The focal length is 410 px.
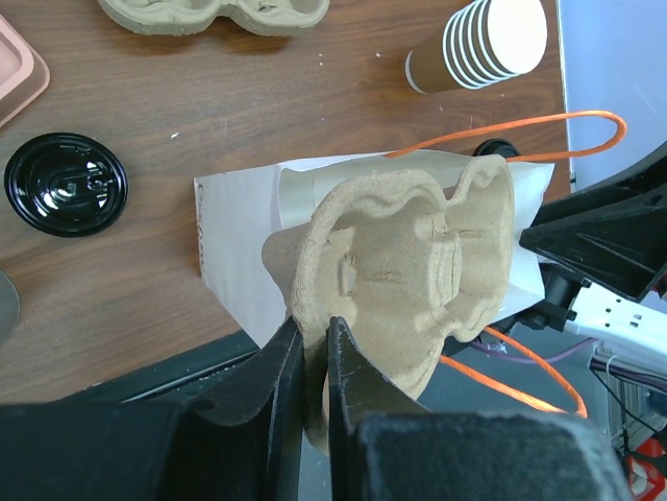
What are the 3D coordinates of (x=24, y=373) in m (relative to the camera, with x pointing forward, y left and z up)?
(0.384, 0.302, -0.114)

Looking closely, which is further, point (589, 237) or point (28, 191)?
point (28, 191)

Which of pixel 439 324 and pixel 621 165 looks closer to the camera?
pixel 439 324

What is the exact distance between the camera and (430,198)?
0.174m

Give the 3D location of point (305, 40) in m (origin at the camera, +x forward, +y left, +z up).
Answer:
(0.475, 0.040, 0.251)

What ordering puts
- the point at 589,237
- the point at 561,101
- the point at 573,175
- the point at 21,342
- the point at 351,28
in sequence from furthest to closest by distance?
the point at 573,175 → the point at 561,101 → the point at 351,28 → the point at 21,342 → the point at 589,237

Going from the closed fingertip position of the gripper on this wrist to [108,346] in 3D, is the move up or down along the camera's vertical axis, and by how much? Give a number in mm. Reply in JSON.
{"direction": "down", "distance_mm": 70}

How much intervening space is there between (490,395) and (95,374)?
58.8 centimetres

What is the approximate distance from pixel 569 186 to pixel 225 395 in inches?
32.06

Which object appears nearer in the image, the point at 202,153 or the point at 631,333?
the point at 202,153

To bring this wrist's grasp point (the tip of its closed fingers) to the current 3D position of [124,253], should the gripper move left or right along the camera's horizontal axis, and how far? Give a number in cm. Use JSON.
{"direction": "left", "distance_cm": 21.2}

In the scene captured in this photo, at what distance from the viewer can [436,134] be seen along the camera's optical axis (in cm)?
58.1

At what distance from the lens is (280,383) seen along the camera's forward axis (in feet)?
0.280

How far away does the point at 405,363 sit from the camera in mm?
191

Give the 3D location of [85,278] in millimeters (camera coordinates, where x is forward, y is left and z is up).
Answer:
(398, 252, -24)

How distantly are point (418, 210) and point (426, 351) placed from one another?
0.220 feet

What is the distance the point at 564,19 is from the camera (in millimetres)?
724

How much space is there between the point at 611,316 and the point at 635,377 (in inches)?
15.52

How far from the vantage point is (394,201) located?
15.1cm

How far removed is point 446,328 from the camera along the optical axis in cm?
19.9

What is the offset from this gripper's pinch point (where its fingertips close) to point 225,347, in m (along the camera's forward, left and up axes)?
(0.326, 0.126, -0.084)

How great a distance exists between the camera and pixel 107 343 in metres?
0.415

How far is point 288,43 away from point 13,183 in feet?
1.018

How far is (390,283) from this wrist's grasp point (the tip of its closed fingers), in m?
0.059

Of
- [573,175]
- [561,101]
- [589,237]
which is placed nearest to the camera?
[589,237]

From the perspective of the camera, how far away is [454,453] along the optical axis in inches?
1.28

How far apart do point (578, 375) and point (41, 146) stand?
926 mm
